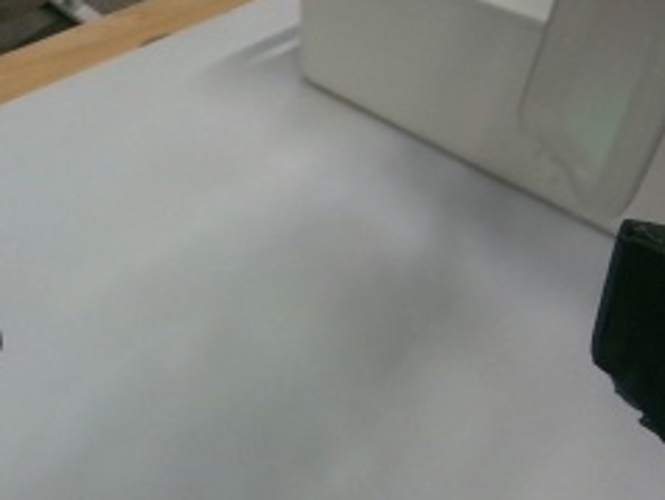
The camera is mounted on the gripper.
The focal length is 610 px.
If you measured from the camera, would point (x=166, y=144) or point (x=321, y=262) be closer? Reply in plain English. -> Of point (x=166, y=144) and point (x=321, y=262), nearest the camera position is point (x=321, y=262).
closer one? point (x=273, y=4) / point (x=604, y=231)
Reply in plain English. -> Comparing how far point (x=273, y=4) and point (x=604, y=231) are from the camera, the nearer is point (x=604, y=231).
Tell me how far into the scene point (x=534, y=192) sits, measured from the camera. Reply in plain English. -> Relative to the camera, point (x=534, y=192) sits at a depth of 0.342 meters.
